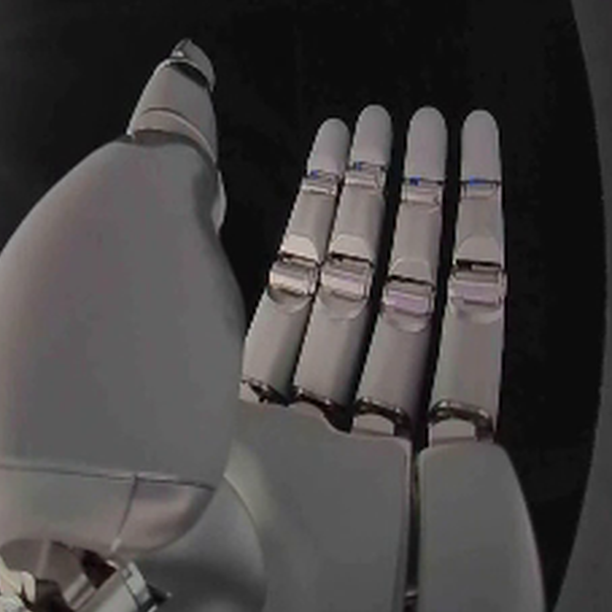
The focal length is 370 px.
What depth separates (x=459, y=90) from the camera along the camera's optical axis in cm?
45.9

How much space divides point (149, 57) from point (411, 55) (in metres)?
0.464

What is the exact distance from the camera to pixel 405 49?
469 mm

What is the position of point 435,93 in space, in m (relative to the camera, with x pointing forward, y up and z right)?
(0.468, 0.224, 0.191)

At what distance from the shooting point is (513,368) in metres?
0.487

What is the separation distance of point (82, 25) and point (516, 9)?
840mm

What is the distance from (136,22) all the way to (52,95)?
0.269m

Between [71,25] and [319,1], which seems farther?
[71,25]

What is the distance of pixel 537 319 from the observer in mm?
472

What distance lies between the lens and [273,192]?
541 millimetres

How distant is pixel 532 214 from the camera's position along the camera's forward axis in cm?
45.7

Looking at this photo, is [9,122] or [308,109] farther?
[9,122]

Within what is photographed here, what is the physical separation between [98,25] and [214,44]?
305 mm

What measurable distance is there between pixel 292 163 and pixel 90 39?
0.513 metres

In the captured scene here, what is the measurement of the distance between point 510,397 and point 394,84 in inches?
15.18

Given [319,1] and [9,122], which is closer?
[319,1]

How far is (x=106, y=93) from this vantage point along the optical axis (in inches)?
23.28

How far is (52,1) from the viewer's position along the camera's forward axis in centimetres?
60.3

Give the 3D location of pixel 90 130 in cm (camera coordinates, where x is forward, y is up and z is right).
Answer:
(61.0, 27.1, -43.0)

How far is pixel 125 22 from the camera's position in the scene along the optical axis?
0.564 m

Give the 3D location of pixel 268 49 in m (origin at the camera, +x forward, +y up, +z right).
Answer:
(0.513, 0.318, -0.049)
